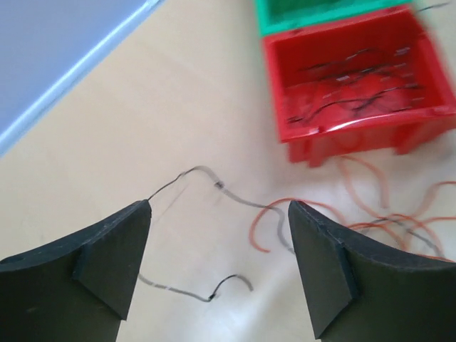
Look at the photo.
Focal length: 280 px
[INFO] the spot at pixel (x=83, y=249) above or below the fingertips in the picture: below
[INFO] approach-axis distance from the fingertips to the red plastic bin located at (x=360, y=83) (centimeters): 20
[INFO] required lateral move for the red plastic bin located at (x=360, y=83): right
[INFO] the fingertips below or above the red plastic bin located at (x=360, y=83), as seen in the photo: below
